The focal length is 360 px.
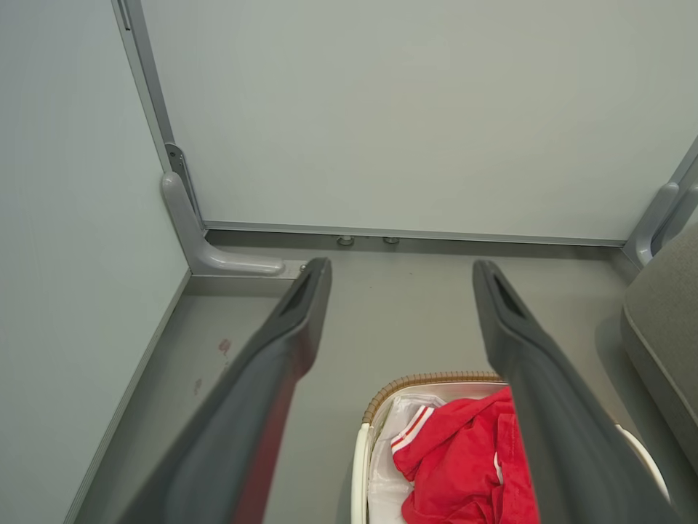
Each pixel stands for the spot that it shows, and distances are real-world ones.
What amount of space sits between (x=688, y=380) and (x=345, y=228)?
0.606 m

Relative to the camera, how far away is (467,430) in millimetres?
378

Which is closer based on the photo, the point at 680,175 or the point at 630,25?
the point at 630,25

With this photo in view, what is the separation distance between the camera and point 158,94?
0.557 metres

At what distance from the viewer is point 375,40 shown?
0.499 metres

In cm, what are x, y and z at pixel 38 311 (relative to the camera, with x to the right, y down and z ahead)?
(-26.6, 4.2, 32.7)

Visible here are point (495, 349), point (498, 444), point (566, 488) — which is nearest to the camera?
point (566, 488)

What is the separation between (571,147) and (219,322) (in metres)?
0.713

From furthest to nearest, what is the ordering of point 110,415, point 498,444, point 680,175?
point 680,175, point 110,415, point 498,444

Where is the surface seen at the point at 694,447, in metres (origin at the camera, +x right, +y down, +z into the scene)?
(0.461, 0.253, 0.407)

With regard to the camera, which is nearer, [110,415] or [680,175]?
[110,415]

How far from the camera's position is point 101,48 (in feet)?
1.226

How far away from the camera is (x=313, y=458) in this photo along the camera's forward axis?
0.491 m

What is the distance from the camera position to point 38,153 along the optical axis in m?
0.314

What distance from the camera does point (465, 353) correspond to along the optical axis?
24.02 inches

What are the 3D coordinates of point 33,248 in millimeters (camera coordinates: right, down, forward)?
(-264, -11, 318)

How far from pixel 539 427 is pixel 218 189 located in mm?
693

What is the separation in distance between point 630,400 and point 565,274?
0.999 ft

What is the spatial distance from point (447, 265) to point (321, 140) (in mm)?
381

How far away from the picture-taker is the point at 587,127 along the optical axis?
57.3 centimetres

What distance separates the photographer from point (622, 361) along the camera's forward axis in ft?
1.946

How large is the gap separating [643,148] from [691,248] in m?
0.272

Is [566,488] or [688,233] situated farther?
[688,233]
